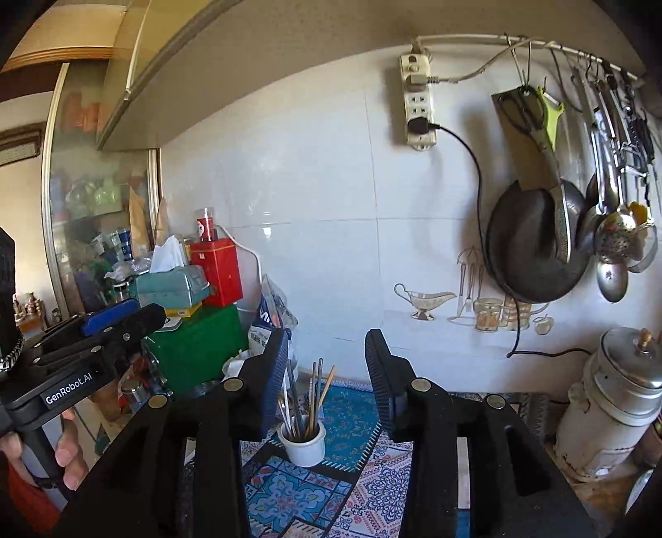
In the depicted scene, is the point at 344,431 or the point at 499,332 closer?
the point at 499,332

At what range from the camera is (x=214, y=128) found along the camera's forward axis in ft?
2.172

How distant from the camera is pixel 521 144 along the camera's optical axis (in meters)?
0.279

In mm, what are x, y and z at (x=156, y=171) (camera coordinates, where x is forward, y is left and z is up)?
(861, 720, 436)

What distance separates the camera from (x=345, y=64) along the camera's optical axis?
43.4 cm

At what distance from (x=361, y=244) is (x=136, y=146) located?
94.7 centimetres

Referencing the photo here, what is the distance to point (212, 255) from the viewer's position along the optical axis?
2.184 ft

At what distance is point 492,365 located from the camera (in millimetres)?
463

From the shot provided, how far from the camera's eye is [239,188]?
67.1 cm

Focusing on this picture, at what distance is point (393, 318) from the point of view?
55.7 centimetres

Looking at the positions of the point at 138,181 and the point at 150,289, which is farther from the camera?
the point at 138,181

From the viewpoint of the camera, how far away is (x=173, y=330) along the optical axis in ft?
1.823

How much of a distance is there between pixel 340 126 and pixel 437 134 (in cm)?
20.9

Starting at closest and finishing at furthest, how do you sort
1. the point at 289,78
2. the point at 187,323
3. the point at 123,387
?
the point at 123,387, the point at 289,78, the point at 187,323

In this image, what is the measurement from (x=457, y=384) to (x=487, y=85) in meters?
0.662

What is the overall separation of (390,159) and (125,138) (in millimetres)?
877

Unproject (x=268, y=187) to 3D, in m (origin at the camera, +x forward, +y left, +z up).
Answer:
(0.623, 0.142, 0.221)

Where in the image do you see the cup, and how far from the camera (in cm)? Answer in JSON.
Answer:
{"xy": [301, 445], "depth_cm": 40.1}
